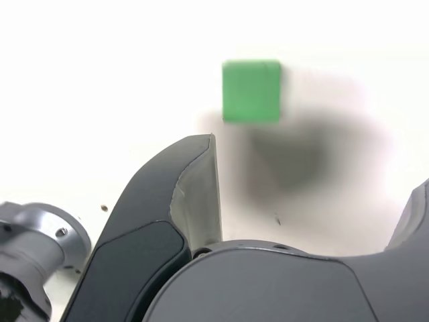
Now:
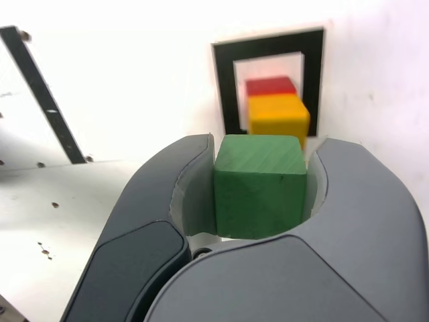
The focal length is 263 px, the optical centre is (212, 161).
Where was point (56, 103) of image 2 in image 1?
hidden
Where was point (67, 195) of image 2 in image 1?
hidden
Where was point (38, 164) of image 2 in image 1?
hidden
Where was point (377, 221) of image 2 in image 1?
out of view
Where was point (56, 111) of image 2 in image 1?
hidden
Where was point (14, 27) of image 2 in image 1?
hidden
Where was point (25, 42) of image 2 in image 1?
hidden
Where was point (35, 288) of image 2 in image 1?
out of view
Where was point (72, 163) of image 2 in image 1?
hidden
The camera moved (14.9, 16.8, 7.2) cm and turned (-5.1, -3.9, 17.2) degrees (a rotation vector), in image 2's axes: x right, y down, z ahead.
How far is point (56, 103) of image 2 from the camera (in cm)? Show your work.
Match in image 1: hidden, so can't triangulate
Depth ≈ 27.3 cm
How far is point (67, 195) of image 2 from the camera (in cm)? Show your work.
Match in image 1: hidden, so can't triangulate
Depth ≈ 34.7 cm
